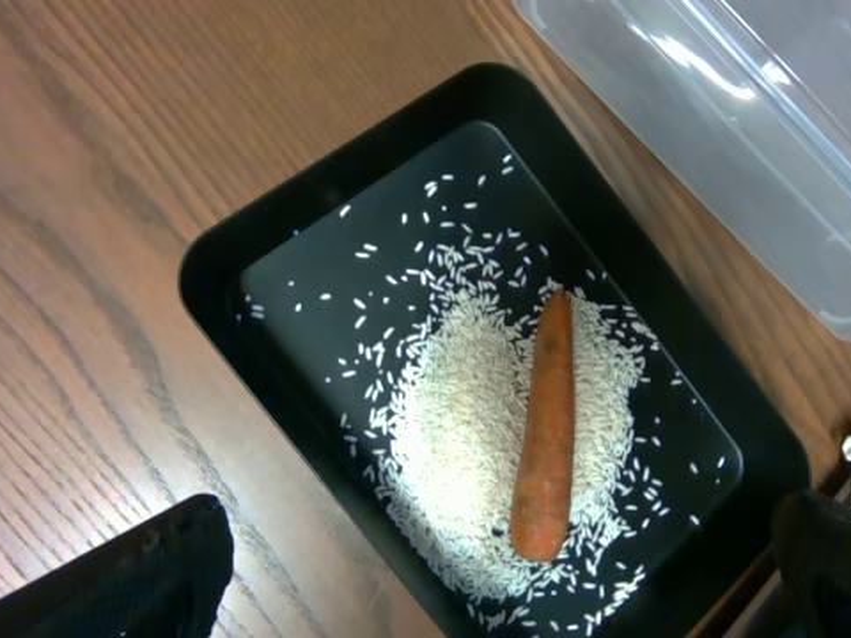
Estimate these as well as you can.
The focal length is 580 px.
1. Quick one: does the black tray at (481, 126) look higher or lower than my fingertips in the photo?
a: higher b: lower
a: higher
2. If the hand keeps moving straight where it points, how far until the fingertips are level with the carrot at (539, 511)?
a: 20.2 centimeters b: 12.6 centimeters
b: 12.6 centimeters
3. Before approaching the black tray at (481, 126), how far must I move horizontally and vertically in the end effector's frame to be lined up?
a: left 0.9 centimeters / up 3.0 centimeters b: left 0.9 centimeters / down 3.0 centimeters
a: left 0.9 centimeters / up 3.0 centimeters
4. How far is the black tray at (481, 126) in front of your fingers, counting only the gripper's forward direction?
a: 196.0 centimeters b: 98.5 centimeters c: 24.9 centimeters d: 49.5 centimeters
c: 24.9 centimeters
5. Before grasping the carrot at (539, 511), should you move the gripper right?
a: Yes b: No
a: Yes
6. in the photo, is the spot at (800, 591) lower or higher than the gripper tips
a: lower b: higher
a: lower
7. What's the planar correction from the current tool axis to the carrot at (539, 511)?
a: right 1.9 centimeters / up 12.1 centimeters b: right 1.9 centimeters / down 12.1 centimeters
b: right 1.9 centimeters / down 12.1 centimeters
